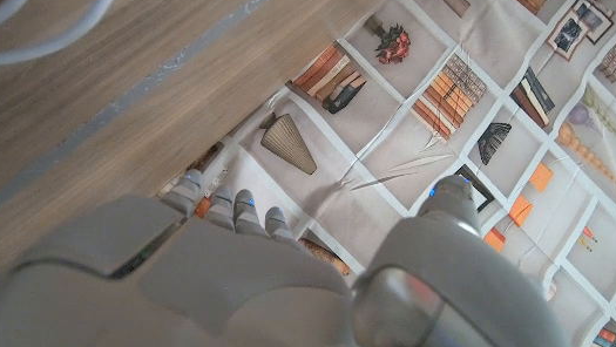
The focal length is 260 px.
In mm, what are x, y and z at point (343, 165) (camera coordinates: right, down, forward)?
(69, -14, 537)

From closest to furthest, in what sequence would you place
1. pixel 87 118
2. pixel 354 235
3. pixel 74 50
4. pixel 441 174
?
pixel 74 50, pixel 87 118, pixel 354 235, pixel 441 174

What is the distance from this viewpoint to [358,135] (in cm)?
53.8

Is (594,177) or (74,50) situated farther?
(594,177)

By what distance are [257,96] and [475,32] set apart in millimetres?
546

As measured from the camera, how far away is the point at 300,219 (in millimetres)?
504

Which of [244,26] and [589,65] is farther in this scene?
[589,65]

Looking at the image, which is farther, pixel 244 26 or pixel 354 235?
pixel 354 235

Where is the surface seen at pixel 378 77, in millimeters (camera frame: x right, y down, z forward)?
(149, -191, 575)

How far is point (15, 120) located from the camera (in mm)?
147

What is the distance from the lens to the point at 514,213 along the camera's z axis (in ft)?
1.957

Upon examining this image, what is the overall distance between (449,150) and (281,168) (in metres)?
0.363

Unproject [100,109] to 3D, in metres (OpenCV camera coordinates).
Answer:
(-0.165, -0.047, 0.194)

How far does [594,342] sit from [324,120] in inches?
28.39

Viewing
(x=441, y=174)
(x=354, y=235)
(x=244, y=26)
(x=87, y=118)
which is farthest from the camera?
(x=441, y=174)

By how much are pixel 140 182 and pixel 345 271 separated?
36.8cm

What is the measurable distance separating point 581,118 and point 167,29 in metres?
0.876

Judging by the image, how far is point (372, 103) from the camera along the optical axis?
55.9 cm

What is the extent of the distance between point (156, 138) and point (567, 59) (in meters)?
0.908

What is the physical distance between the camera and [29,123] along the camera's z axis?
156 mm

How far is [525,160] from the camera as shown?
621mm

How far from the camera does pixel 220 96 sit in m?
0.338

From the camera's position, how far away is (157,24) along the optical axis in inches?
6.94
